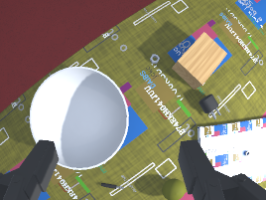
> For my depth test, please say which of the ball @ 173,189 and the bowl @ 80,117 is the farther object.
the bowl
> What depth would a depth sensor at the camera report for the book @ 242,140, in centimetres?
~34.5 cm
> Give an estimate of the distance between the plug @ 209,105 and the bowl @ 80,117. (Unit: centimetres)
~24.0 cm
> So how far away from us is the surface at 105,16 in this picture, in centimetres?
~115.9 cm
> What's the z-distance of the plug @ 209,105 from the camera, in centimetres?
~33.6 cm
